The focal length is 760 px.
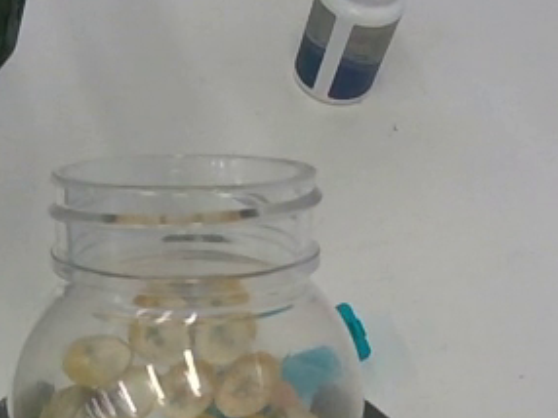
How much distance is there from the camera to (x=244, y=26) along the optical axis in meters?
0.517

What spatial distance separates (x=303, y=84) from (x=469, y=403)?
0.717ft

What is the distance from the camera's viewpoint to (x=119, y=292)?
0.278 feet

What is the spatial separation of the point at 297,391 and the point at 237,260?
0.018 m

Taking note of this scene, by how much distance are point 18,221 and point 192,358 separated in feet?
1.076

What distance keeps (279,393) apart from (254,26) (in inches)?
17.83

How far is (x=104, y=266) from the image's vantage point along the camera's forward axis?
8.5 cm

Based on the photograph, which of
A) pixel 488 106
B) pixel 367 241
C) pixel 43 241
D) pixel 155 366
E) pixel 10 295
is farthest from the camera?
pixel 488 106

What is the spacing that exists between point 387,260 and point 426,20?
0.703ft

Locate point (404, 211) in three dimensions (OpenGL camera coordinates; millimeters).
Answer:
(71, -3, -447)

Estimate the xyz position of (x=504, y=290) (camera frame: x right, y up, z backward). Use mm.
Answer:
(122, -45, -428)

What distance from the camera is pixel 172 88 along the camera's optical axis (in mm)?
468

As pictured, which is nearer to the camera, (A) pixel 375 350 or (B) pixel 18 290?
(B) pixel 18 290

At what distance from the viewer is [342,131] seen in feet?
1.560

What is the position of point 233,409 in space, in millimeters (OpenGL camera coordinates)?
(-5, -23, -85)

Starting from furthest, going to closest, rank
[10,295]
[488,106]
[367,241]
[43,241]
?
[488,106]
[367,241]
[43,241]
[10,295]

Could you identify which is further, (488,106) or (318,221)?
(488,106)

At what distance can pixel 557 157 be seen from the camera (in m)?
0.503

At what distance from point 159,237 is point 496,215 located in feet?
1.314

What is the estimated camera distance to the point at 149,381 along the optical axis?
84 mm

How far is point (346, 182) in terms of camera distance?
45.1 cm

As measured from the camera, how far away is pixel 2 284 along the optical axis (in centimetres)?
36.2

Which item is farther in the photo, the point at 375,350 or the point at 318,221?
the point at 318,221
